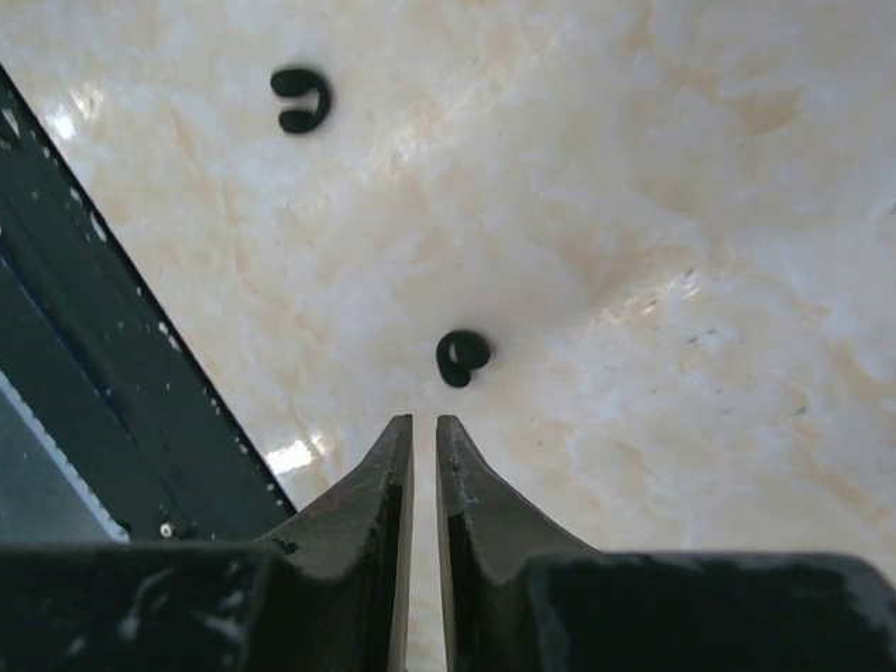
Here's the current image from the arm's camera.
Quick one: lateral offset from the jaws to the black earbud at pixel (298,81), in millimetres?

left 54 mm

How far ahead of the fingertips, along the approach axis, is the black earbud at pixel (298,81), in millimetres?

about 162 mm

